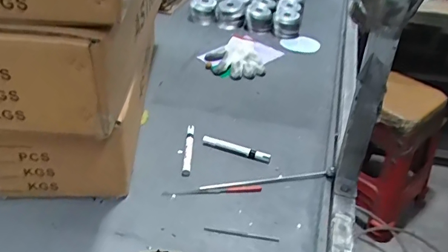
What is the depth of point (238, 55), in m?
1.169
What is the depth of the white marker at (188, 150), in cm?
85.0
